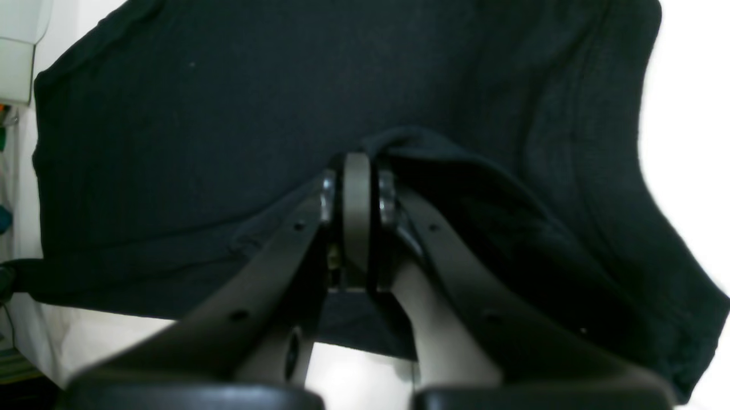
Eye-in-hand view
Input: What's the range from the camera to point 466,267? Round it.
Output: 7cm
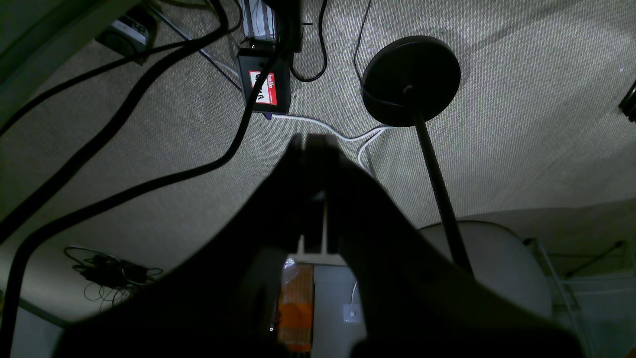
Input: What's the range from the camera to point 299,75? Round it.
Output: 58cm
